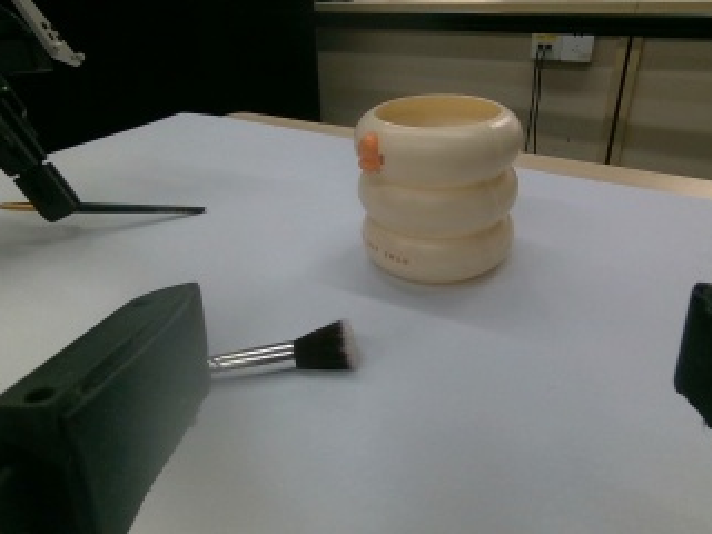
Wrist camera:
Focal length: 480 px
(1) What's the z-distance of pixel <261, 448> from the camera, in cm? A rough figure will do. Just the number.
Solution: 21
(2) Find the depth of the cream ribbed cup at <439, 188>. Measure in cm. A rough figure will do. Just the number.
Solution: 26
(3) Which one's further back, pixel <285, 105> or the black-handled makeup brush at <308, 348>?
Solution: pixel <285, 105>
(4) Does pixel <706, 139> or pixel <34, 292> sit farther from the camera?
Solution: pixel <706, 139>
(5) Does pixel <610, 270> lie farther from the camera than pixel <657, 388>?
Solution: Yes.
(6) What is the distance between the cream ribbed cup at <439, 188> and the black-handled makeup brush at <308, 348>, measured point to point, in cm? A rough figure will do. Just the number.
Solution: 11
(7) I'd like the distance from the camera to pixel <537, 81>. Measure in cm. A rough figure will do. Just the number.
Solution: 141
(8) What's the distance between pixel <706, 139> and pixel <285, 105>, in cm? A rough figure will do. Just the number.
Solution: 118
